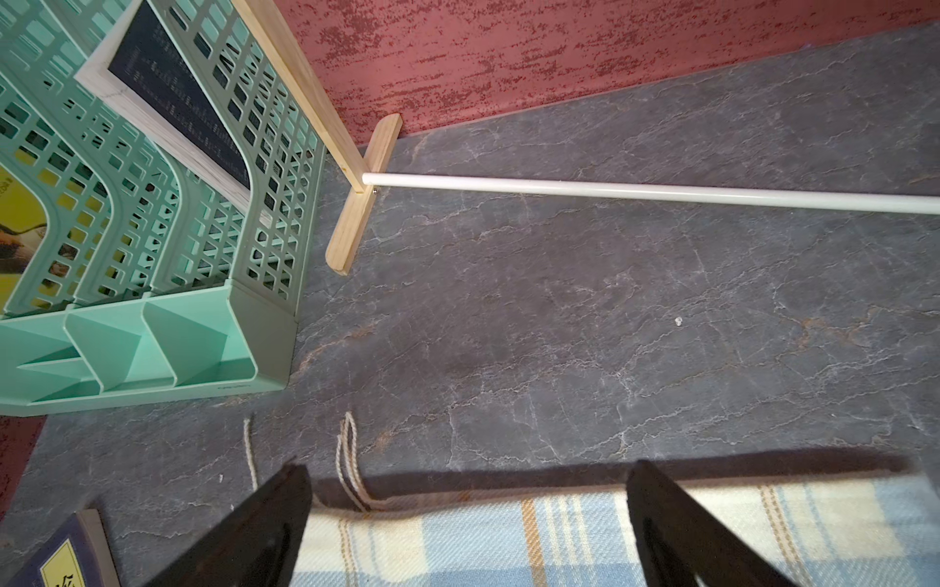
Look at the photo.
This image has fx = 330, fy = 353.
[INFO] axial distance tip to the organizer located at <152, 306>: 19 cm
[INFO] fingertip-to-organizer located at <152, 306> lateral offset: 27 cm to the left
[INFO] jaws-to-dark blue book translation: 32 cm to the left / 23 cm down / 9 cm forward
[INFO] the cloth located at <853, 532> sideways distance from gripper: 23 cm to the right
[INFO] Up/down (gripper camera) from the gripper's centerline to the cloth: down
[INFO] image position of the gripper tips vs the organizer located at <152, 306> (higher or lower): lower
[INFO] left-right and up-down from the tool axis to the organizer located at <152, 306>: 27 cm to the left / 5 cm down
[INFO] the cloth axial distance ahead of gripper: 5 cm
